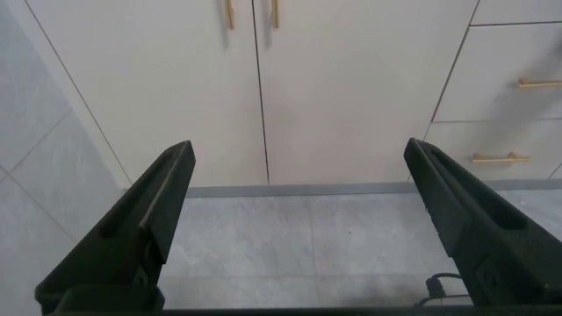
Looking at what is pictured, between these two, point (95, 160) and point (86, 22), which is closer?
point (86, 22)

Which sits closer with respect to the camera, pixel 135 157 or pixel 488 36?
pixel 488 36

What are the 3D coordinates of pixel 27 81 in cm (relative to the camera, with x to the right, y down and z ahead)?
(-47.9, -15.1, 52.5)

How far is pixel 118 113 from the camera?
2.171ft

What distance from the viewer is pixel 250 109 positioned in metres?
0.674

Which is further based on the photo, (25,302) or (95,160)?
(95,160)

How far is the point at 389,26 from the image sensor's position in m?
0.547

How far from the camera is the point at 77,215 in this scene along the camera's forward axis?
643 millimetres

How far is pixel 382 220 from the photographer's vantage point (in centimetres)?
90.5

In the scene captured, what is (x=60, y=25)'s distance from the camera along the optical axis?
20.43 inches

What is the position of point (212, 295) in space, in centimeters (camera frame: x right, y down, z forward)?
(-18.3, 36.3, 75.9)

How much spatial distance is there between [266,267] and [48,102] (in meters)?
0.657

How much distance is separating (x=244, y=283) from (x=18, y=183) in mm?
555

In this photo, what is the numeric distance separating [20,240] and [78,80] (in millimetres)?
332

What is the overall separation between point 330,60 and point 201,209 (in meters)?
0.643

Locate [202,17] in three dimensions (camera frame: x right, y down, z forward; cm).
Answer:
(-14.6, -26.8, 52.2)

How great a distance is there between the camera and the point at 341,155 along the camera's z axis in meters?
0.795

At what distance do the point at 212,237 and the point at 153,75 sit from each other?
513mm

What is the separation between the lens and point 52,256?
56.0cm

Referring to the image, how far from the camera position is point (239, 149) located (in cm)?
76.5

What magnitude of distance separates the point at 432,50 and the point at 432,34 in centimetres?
3.5
